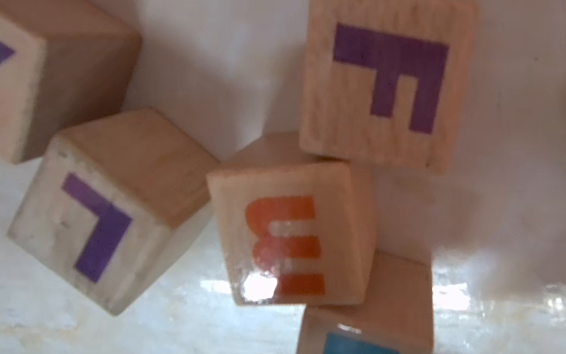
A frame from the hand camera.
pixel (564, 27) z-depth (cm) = 8
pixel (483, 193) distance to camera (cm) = 10
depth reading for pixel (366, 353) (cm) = 9
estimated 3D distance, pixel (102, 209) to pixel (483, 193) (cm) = 9
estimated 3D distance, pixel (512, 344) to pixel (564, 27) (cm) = 8
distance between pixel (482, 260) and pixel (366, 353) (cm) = 4
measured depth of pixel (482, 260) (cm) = 10
